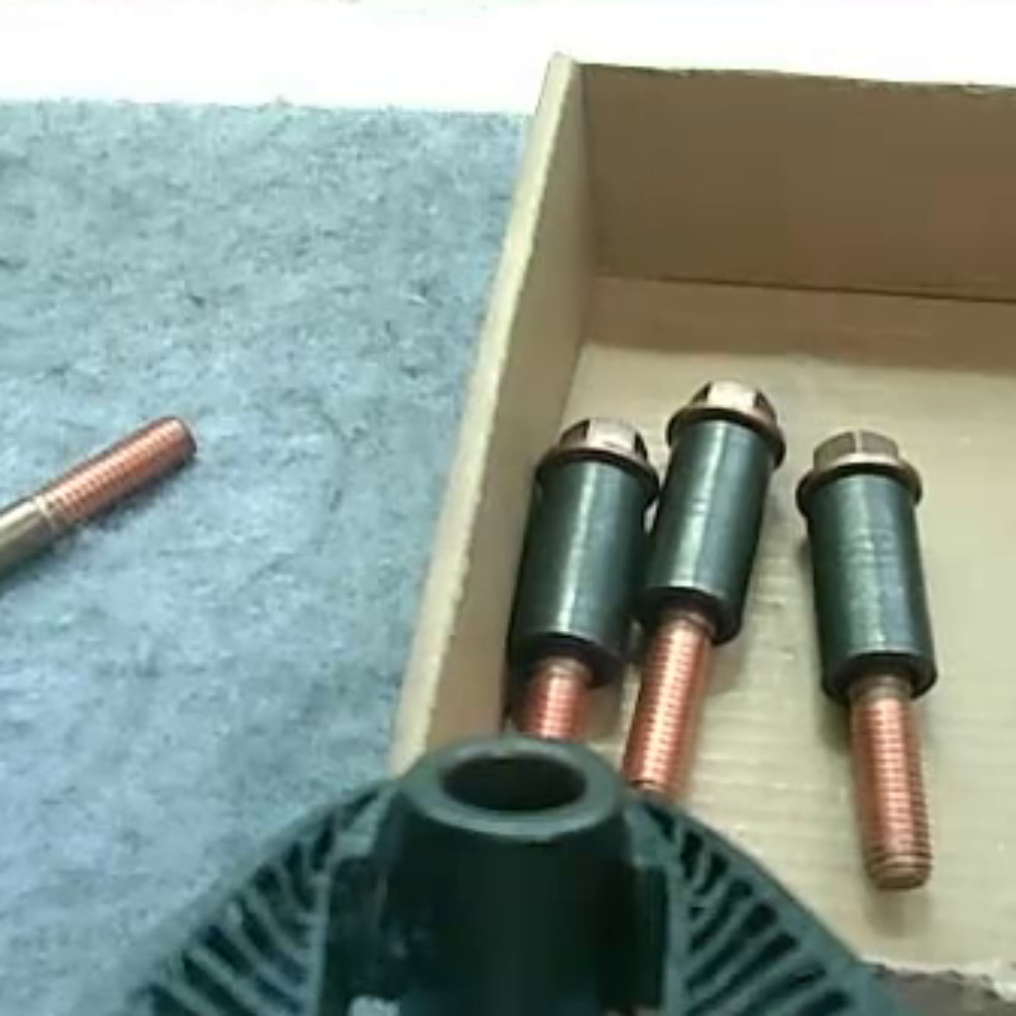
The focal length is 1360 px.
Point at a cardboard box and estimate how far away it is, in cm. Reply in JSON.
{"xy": [485, 412], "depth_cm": 18.9}
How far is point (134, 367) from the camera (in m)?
0.265
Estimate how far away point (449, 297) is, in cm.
27.4
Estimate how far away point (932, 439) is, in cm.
24.9
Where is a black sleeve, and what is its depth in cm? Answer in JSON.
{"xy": [497, 972], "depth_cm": 11.5}
